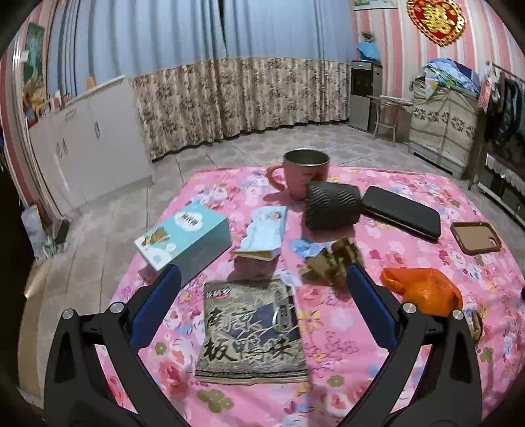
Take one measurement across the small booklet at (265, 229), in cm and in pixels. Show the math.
True size: about 5.3 cm
Edge pixels: (247, 226), (283, 233)
Apparent size = sqrt((283 - 247)^2 + (233 - 226)^2) = 37 px
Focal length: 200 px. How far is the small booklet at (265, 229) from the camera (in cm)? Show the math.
Distance from the camera = focal length * true size / apparent size = 200 * 5.3 / 37 = 28.6 cm
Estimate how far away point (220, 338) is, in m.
0.15
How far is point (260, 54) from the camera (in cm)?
181.9
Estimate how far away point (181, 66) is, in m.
1.54
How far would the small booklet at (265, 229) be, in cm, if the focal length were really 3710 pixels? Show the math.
Distance from the camera = focal length * true size / apparent size = 3710 * 5.3 / 37 = 531.4 cm
